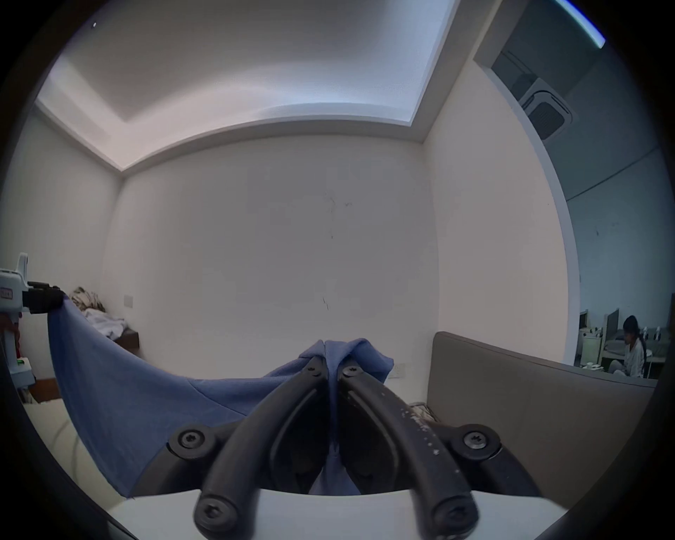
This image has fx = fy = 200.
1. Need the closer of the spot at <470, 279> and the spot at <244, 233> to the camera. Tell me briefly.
It's the spot at <470, 279>.
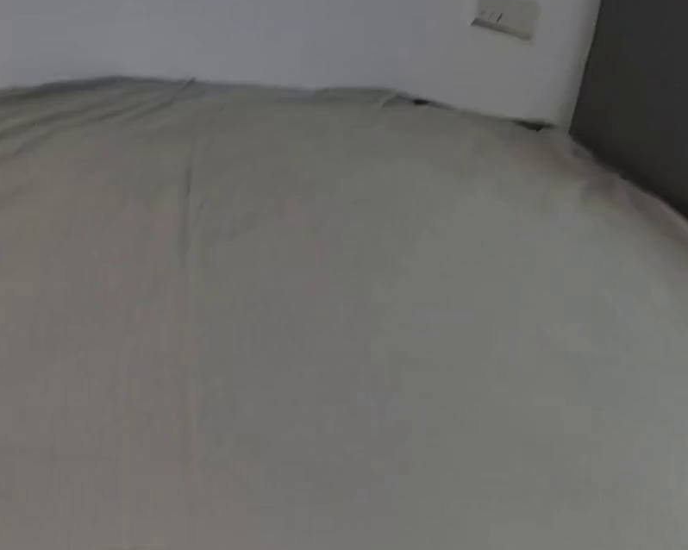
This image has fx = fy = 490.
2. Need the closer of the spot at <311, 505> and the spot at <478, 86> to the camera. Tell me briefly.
It's the spot at <311, 505>.
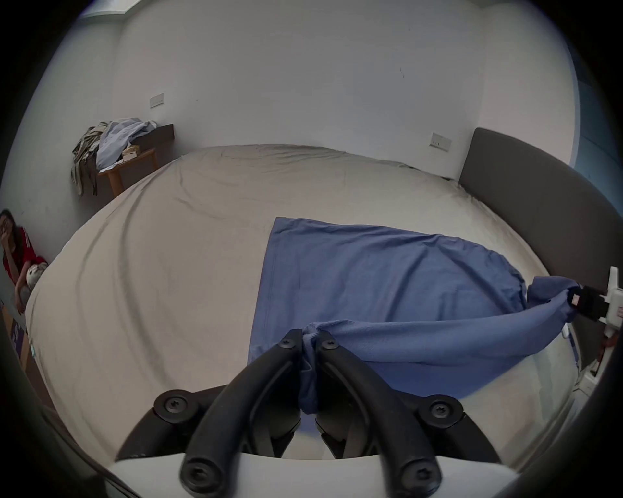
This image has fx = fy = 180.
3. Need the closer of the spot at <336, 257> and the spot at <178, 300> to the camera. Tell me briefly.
It's the spot at <178, 300>.
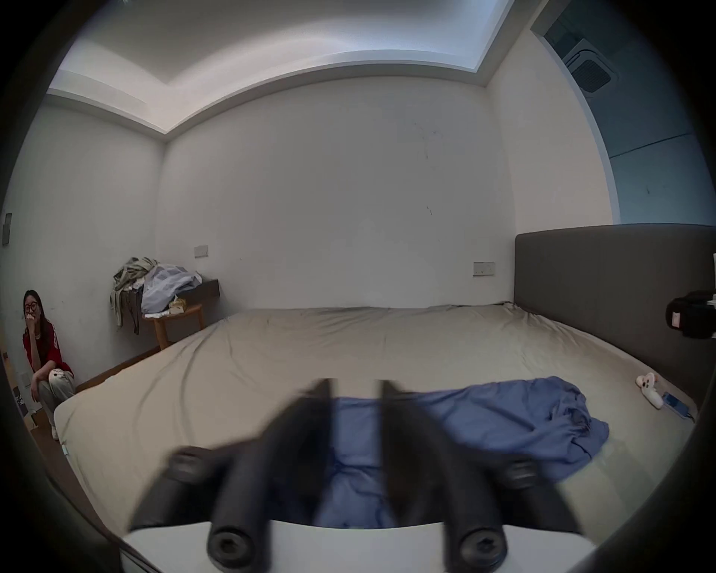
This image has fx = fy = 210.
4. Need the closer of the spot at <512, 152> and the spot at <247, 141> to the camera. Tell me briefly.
It's the spot at <512, 152>.
